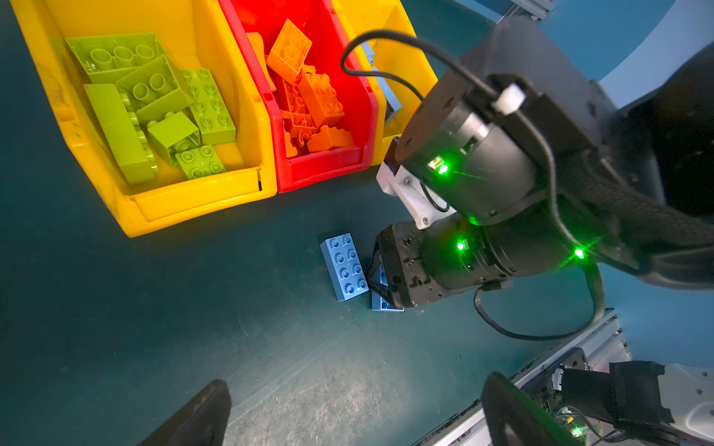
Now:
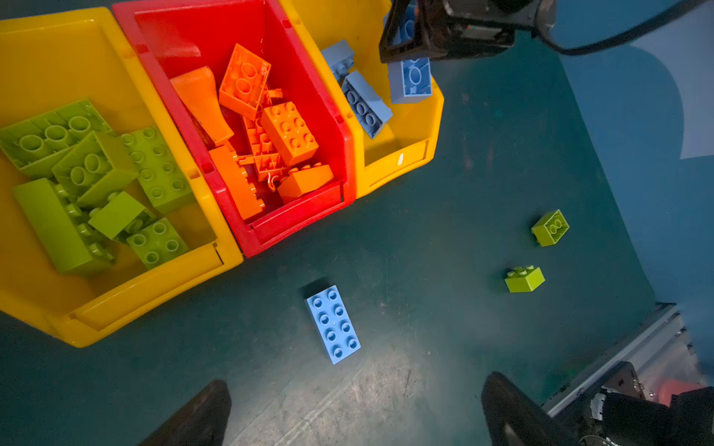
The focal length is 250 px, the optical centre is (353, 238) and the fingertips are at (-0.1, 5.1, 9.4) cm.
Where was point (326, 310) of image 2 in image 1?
[342, 251]
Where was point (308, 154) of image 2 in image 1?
[336, 118]
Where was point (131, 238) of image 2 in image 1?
[181, 154]
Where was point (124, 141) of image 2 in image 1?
[183, 73]
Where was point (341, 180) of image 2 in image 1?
[362, 144]
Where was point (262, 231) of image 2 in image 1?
[296, 170]
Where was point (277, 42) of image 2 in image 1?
[321, 24]
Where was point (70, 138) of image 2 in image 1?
[135, 61]
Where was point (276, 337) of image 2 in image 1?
[294, 272]
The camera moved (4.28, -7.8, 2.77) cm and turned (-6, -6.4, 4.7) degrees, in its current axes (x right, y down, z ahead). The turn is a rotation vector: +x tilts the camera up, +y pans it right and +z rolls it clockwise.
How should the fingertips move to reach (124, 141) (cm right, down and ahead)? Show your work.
Match in image 1: (183, 73)
Lens distortion: small, but non-square pixels can throw off triangulation
Depth ≈ 20.2 cm
Right of the camera ≈ -18.5 cm
Down from the camera ≈ -7.4 cm
Offset = (right, down, depth) − fingertips = (-18.5, -7.4, 20.2) − (-0.1, 5.1, 9.4) = (-18.4, -12.5, 10.8) cm
Would the fingertips close on that exact spot? no
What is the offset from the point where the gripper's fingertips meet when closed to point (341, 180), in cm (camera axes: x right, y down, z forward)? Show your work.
Match in image 1: (362, 144)
Lens distortion: small
Corrected for the turn = (362, 144) rotated by (6, 6.4, -4.7) degrees = (382, 110)
Parallax in y = 110 − 180 = -70 px
Pixels from centre = 110 − 238 = -128 px
Depth = (focal length × move down − pixels from centre × move ahead) / parallax = (250 × (-7.8) − (-128) × 2.77) / (-70) = (-1950 − (-354.56)) / (-70) = -1595.44 / (-70) = 22.8 cm
Right of the camera ≈ -1.1 cm
Down from the camera ≈ -5.0 cm
Offset = (right, down, depth) − fingertips = (-1.1, -5.0, 22.8) − (-0.1, 5.1, 9.4) = (-1.0, -10.1, 13.4) cm
Would the fingertips close on that exact spot? no
